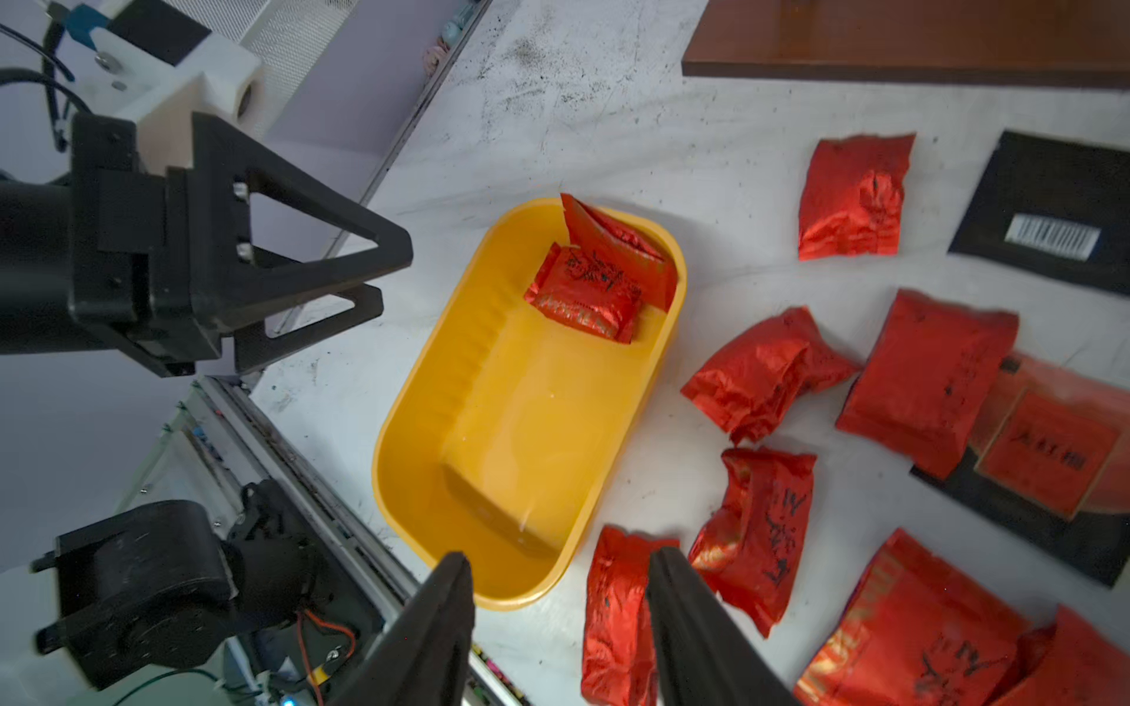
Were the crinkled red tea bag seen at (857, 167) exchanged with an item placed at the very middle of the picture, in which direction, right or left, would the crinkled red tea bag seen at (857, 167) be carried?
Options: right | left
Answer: left
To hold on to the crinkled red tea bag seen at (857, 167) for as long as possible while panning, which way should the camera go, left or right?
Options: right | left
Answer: right
